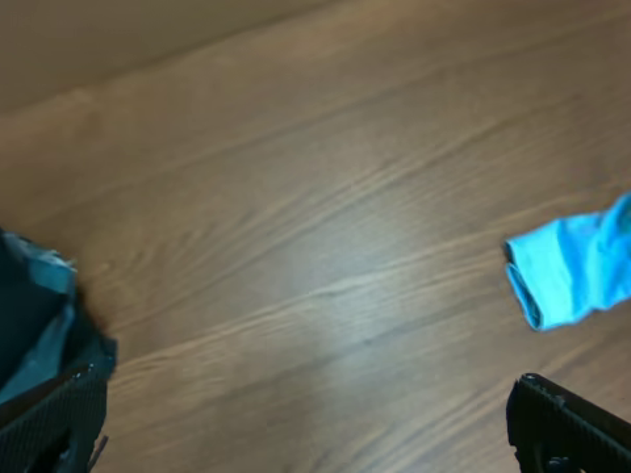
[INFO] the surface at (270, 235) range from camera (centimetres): 51
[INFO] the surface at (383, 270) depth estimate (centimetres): 50
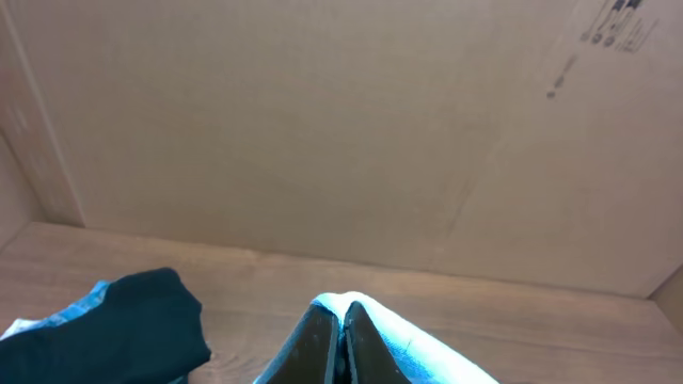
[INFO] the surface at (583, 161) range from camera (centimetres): 70
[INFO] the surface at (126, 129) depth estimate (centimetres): 62
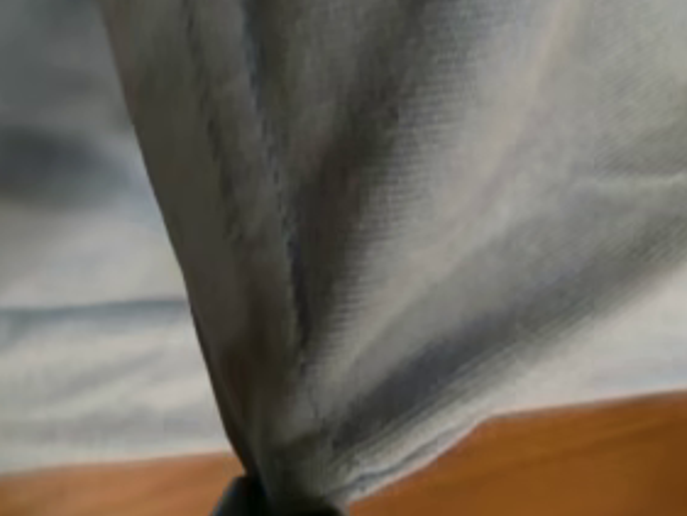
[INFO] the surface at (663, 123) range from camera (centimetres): 19
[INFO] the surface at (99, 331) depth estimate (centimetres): 18
